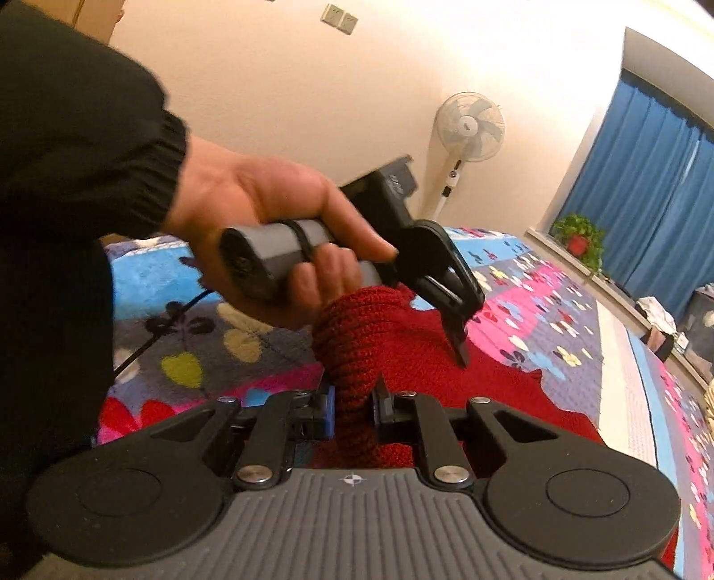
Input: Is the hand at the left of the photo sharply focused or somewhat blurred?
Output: Somewhat blurred
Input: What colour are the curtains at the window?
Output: Blue
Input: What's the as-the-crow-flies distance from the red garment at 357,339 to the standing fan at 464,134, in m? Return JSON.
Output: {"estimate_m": 1.94}
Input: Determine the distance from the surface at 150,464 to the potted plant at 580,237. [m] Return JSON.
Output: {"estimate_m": 2.33}
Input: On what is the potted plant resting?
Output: The window sill
